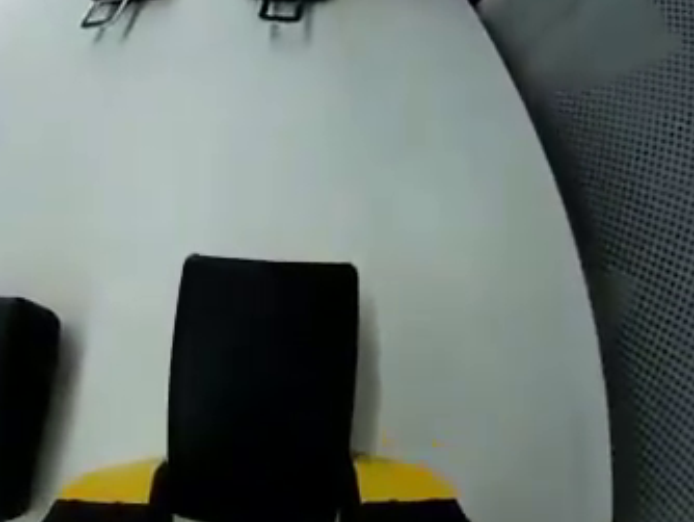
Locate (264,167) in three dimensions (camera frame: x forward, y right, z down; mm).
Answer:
(165, -31, -36)

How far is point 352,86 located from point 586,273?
138 millimetres

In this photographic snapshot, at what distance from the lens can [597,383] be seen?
0.15m

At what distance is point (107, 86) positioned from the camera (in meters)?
0.17

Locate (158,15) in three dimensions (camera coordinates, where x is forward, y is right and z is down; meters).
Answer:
(0.198, -0.097, -0.136)

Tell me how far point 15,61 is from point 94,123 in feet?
0.29

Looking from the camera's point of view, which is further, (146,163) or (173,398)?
(146,163)

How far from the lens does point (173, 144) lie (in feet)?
0.54

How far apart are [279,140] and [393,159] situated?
0.05 metres

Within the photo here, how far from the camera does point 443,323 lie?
150mm

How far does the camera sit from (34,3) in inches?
7.83

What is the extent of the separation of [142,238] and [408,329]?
0.10m

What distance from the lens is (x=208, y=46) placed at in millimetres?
190

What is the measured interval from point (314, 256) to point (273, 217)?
0.02m

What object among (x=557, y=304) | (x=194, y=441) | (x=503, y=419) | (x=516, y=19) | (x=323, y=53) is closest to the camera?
(x=194, y=441)

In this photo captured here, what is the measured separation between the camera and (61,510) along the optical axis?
6.5 centimetres

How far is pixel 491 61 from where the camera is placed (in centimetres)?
21.2

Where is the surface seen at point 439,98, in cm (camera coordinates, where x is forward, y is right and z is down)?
(19.3, 4.6, -7.4)

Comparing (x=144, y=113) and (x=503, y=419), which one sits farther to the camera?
(x=144, y=113)

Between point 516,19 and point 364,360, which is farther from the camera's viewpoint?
point 516,19

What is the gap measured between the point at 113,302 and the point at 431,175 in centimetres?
13.1

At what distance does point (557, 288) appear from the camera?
163 mm

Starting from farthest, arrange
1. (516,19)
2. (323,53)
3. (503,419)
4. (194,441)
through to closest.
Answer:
(516,19) → (323,53) → (503,419) → (194,441)
